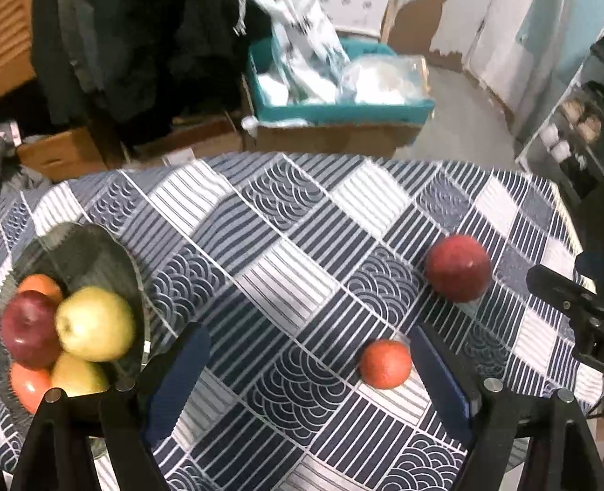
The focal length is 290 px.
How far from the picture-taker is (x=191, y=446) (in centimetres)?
18.0

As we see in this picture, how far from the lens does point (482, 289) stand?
24.3cm

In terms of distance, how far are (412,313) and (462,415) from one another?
22.9 centimetres

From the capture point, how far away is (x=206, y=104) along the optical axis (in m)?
0.688

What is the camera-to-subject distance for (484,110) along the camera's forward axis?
3.999 ft

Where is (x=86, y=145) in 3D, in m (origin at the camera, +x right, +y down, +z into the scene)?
(-0.602, -0.277, 0.593)

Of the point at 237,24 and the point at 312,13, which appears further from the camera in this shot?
the point at 312,13

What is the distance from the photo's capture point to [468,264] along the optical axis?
0.792ft

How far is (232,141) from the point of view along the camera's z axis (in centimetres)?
65.7

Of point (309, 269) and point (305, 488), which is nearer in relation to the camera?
point (305, 488)

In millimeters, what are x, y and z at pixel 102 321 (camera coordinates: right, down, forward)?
(-156, 58, 178)

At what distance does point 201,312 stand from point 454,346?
259 mm

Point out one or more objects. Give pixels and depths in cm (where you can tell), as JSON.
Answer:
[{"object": "glass bowl", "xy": [86, 245]}, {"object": "red apple", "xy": [29, 328]}, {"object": "yellow apple", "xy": [93, 322], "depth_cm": 17.2}, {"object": "small orange", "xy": [384, 363], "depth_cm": 21.4}, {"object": "shelf rack", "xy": [599, 119]}, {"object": "blue-and-white patterned tablecloth", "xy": [288, 259], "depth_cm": 28.1}]

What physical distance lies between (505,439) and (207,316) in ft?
0.751

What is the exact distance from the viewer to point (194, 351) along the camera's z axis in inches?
3.82

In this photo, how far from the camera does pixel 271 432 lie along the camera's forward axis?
0.197m

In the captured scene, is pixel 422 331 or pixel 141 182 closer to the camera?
pixel 422 331

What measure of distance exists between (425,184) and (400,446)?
0.303 meters
